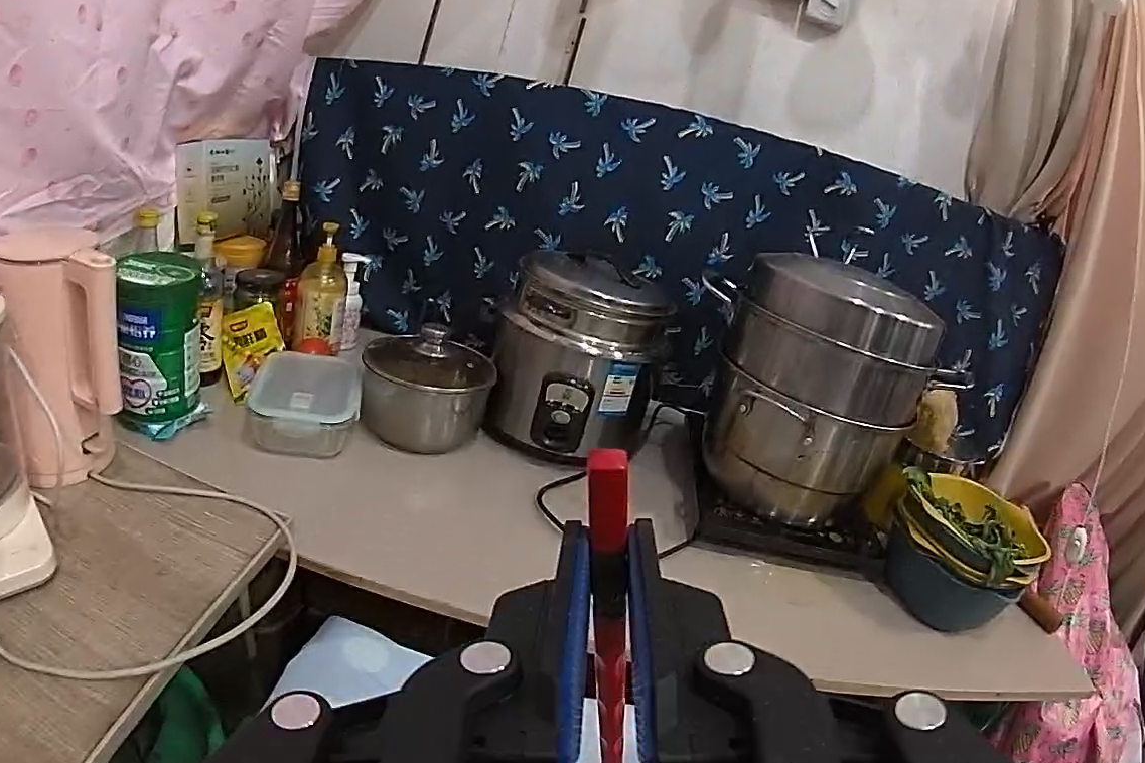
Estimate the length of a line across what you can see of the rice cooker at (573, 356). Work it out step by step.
Real size ≈ 22.0 cm
Edge pixels: (496, 342), (654, 371)
Size in the image = √((654 − 496)² + (371 − 342)²) = 161 px
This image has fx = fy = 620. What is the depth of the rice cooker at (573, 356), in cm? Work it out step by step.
Depth = focal length × real size / size in the image = 620 × 22.0 / 161 = 84.7 cm
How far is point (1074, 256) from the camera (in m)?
0.87
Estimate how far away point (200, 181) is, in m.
0.78
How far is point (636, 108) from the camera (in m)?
0.94
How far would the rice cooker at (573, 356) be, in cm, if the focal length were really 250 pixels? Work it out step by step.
Depth = focal length × real size / size in the image = 250 × 22.0 / 161 = 34.2 cm
